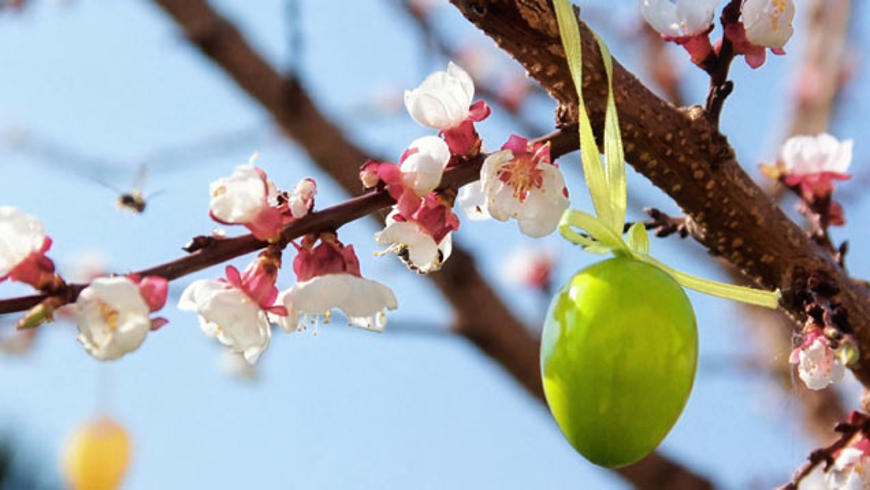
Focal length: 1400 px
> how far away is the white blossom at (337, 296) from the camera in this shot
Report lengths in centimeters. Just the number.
32.3
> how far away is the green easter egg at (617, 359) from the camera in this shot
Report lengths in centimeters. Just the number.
31.8
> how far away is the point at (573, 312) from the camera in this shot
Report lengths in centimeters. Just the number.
32.6
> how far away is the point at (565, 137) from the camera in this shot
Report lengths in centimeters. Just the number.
36.4
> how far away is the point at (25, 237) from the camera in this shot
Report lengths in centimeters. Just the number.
31.6
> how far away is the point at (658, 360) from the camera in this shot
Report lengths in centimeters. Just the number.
32.1
